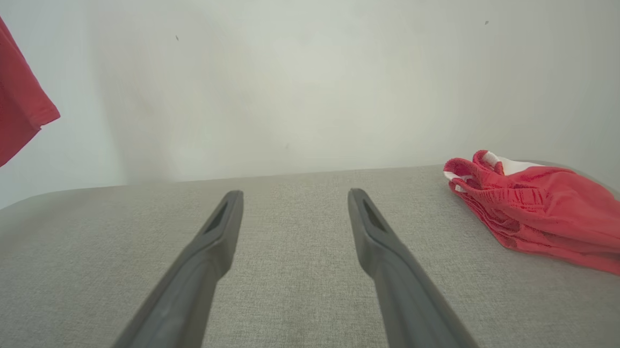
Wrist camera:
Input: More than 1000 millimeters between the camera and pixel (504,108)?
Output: No
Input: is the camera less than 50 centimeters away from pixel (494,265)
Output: Yes
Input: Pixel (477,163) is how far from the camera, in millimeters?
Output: 290
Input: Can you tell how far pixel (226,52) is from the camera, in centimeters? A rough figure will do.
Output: 53
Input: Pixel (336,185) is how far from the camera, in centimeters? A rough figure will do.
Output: 39
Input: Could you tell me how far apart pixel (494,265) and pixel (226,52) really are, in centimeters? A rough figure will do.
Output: 55
